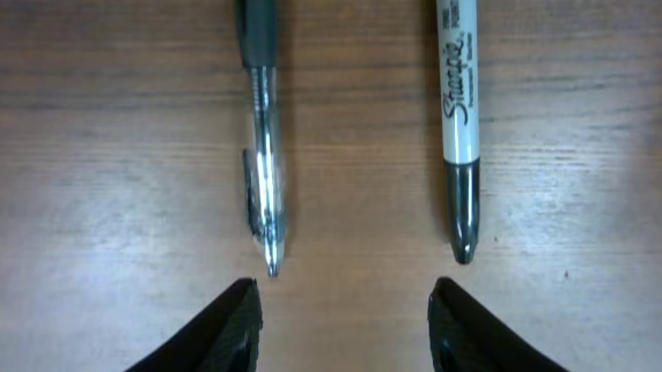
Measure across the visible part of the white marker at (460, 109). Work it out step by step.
Actual size: about 1.1 cm
Opposite edges: (442, 110), (478, 109)
Size in pixels = sqrt((478 - 442)^2 + (110 - 109)^2) = 36 px
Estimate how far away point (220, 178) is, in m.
0.142
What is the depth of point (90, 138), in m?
0.132
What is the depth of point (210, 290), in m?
0.170
